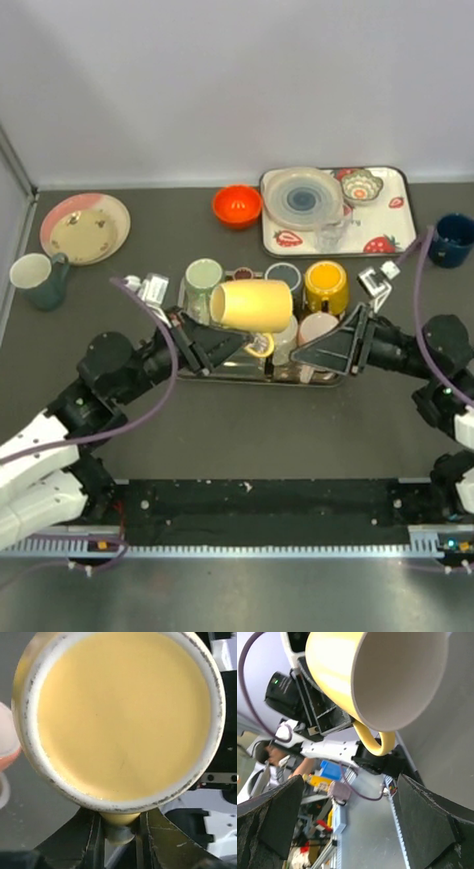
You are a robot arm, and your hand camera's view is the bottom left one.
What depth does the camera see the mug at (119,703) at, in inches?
3.3 inches
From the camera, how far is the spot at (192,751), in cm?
8.8 centimetres
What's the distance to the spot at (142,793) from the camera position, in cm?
9.2 centimetres
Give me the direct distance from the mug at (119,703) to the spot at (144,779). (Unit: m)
0.023 metres
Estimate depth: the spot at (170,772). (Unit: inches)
3.5 inches
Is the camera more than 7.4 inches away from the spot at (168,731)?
no
